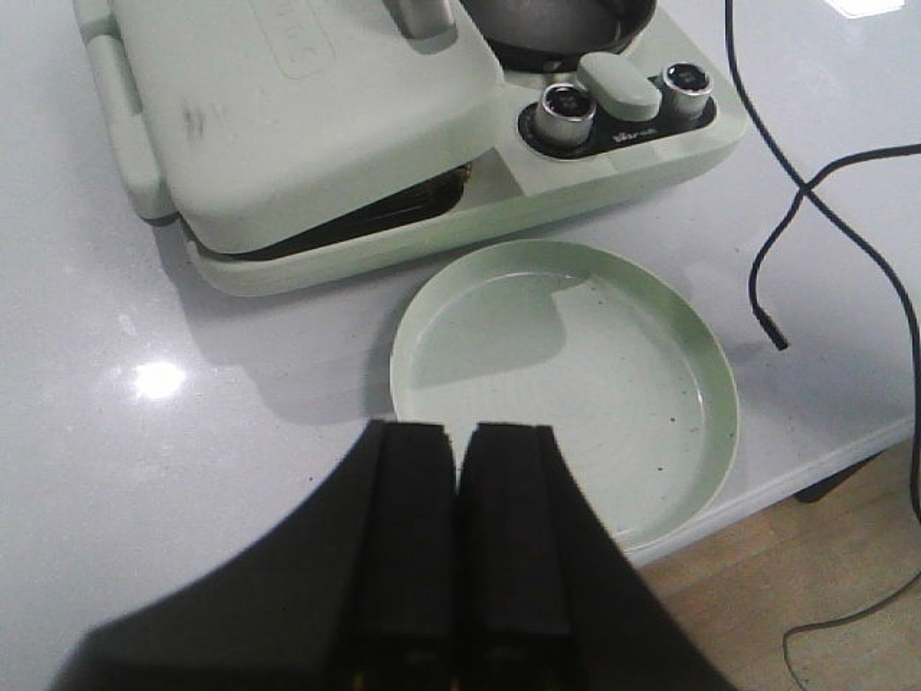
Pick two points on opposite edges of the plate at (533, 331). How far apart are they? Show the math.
Physical size ≈ 18.6 cm
Opposite edges: (420, 291), (732, 464)
Apparent size = √((732 - 420)² + (464 - 291)²) = 357 px
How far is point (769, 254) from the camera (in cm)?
46.4
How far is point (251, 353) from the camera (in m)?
0.383
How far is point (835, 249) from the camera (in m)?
0.471
